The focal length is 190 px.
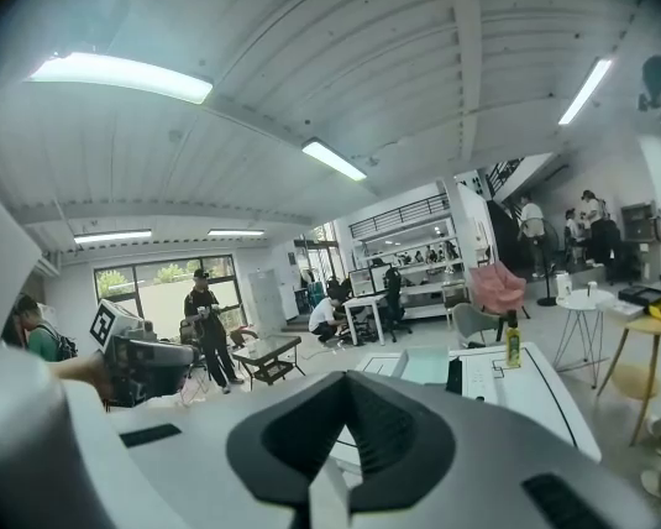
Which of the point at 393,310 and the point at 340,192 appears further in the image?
the point at 340,192

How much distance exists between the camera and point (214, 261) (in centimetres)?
455.9

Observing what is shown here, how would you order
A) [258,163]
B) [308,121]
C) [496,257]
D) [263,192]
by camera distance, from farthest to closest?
[496,257] > [263,192] > [258,163] > [308,121]

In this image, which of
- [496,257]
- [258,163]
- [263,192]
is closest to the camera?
[258,163]

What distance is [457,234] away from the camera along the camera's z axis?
284.5 centimetres

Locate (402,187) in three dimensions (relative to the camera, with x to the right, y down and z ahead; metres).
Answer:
(1.423, -1.586, 3.504)

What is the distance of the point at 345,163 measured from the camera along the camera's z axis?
2101 millimetres

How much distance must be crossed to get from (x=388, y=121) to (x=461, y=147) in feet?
5.352

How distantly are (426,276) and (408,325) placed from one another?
2.111 m

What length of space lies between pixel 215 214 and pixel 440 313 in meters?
4.143

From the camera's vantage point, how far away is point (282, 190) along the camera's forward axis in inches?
121.97

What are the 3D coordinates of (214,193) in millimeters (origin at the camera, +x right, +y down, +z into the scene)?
(-1761, -1091, 2557)

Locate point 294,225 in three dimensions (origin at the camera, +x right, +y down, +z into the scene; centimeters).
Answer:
(-88.4, -96.1, 456.7)

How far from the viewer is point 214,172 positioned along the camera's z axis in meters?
2.109

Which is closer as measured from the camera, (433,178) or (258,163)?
(258,163)

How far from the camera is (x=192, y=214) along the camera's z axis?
2.579 meters

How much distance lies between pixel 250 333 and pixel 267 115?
134.00 inches

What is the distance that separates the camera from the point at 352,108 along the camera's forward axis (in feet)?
5.382

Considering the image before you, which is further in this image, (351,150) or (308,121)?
(351,150)

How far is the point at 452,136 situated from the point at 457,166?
80.9 centimetres

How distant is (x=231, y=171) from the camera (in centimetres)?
221.1

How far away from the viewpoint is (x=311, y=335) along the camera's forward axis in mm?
3982

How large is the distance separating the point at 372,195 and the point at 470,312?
10.794ft
